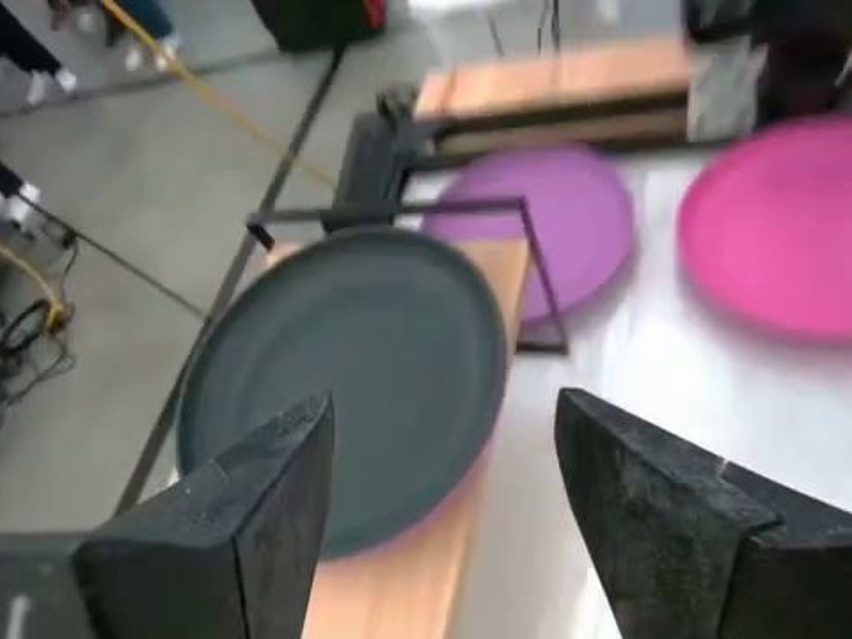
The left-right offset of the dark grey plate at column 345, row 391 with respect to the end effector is 37 millimetres left.
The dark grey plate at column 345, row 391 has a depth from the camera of 312 millimetres.
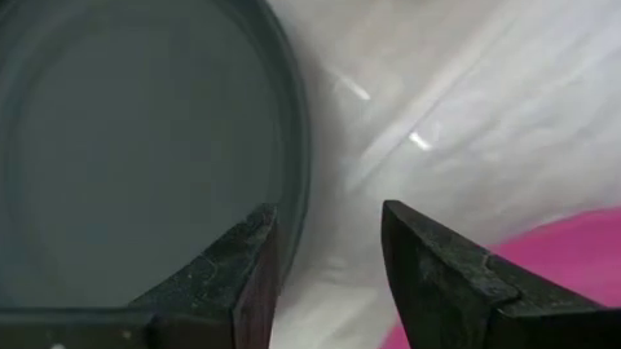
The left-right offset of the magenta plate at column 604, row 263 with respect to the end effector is 89 millimetres right.
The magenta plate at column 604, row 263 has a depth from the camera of 134 millimetres.
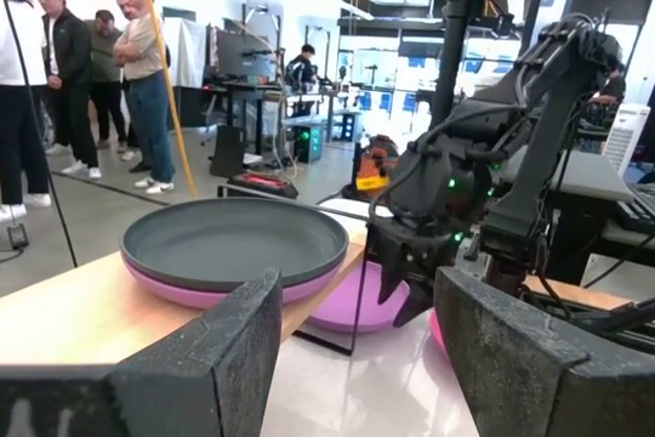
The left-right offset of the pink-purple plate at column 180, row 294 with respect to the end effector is 113 millimetres left.
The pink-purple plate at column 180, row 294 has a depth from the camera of 282 millimetres.
